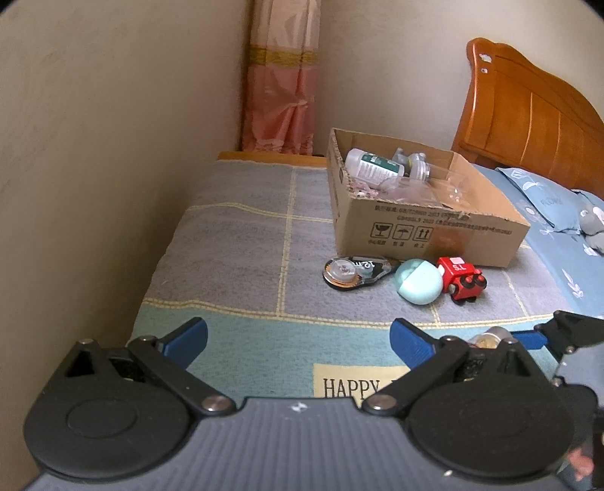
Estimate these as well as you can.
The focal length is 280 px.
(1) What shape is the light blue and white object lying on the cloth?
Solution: It is rounded, roughly like a ball.
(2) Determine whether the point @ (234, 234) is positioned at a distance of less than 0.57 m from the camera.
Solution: Yes.
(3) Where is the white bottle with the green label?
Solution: It is in the open cardboard box.
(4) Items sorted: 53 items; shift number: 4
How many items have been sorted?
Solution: 53 items
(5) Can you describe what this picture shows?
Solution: A gripper with blue-tipped fingers is over a cloth-covered surface that holds an open box and a few small items, with a wooden headboard and a curtain behind.
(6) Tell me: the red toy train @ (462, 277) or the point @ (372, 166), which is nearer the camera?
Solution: The red toy train.
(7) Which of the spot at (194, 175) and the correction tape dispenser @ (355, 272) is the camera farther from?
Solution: The spot at (194, 175).
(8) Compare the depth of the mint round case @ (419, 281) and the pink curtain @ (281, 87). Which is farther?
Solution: The pink curtain.
